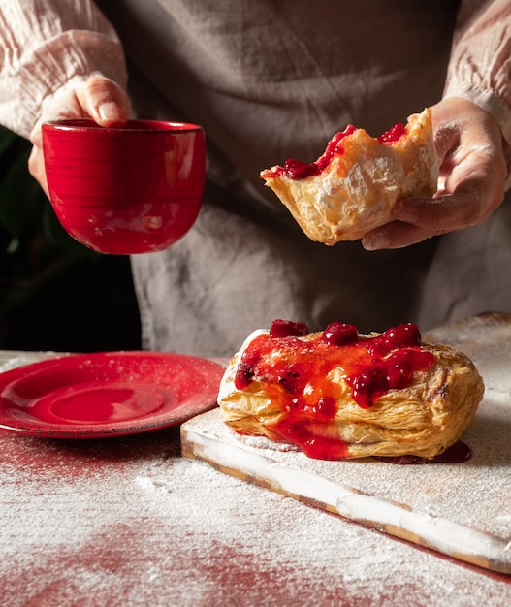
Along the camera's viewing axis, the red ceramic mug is 29.6 inches out.
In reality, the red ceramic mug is 3.6 inches wide.
